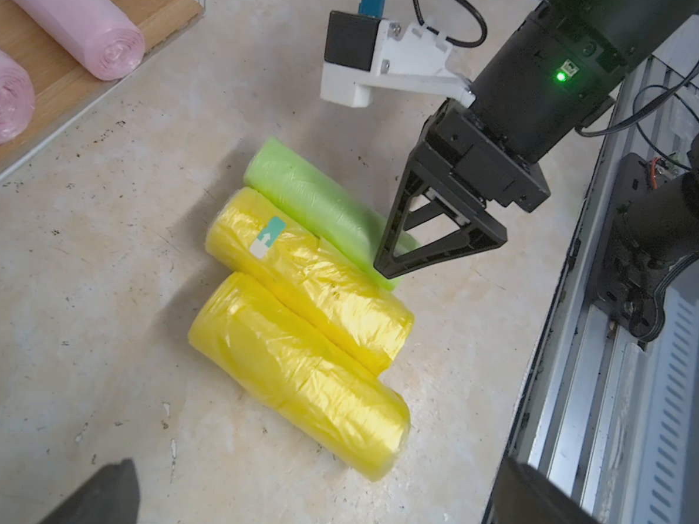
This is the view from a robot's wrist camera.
The distance from the camera to point x=442, y=136 is 8.0 inches.
The distance from the camera to point x=418, y=394 is 11.4 inches.
The distance from the camera to point x=23, y=206 is 9.1 inches.
The distance from the camera to point x=193, y=310 is 9.8 inches.
The distance from the camera to point x=128, y=378 is 8.7 inches.
The distance from the camera to point x=569, y=513 is 3.1 inches.
